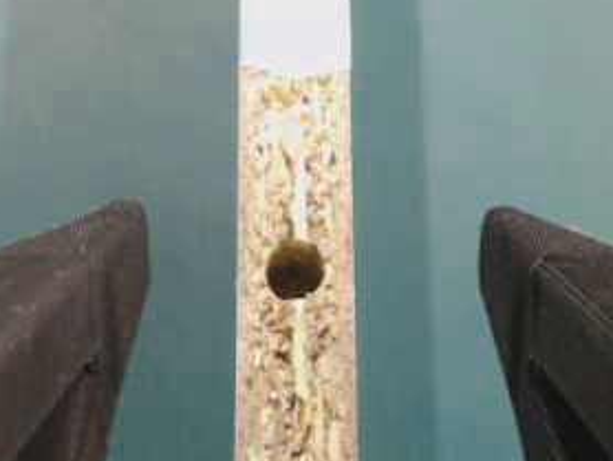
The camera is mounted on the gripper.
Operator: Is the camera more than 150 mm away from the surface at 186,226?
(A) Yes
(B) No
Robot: (A)
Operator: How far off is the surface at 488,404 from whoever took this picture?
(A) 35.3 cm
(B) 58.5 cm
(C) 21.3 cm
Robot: (C)
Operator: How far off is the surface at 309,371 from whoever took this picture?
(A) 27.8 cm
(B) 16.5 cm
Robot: (B)
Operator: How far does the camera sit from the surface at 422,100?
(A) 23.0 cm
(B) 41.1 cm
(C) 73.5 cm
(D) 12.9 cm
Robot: (A)
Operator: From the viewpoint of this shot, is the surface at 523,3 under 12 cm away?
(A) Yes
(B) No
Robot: (B)
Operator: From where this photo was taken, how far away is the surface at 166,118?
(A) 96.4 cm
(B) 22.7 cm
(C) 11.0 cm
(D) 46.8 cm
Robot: (B)
